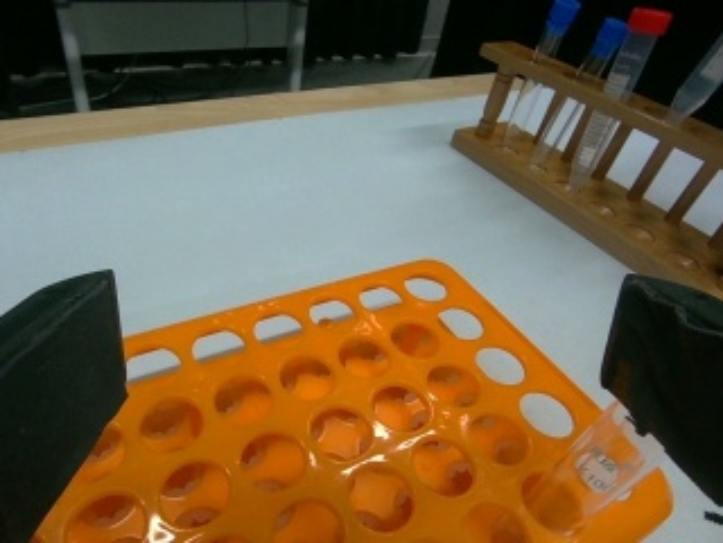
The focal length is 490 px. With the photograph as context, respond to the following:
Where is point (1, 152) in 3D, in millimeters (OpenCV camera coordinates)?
(-273, -90, 346)

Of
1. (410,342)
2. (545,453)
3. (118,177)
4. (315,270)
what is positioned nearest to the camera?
(545,453)

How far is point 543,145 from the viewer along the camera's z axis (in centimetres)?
40.7

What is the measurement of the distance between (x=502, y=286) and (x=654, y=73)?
0.892m

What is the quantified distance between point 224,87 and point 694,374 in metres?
2.173

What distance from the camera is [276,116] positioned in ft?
1.546

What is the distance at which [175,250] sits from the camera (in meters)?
0.271

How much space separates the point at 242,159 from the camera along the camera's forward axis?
1.178ft

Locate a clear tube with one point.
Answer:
[595, 467]

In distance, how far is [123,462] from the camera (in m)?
0.129

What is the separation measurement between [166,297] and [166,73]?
2.084 meters

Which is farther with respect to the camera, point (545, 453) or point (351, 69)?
point (351, 69)

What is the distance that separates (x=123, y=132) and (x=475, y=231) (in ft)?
0.982

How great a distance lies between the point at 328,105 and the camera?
0.513m

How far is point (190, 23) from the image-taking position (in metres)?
1.556

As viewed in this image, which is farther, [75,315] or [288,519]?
[288,519]

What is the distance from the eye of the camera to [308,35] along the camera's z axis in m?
2.247

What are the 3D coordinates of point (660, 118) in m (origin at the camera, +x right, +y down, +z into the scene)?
(0.177, -0.091, 0.308)
